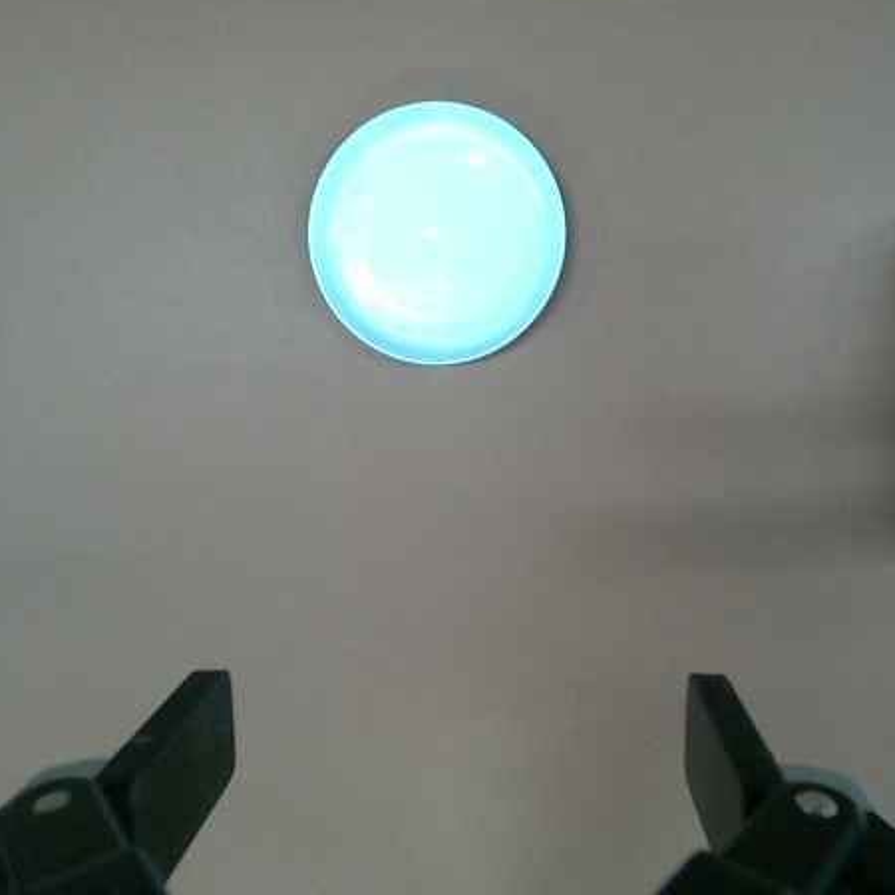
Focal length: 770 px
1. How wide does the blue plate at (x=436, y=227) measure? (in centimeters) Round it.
19
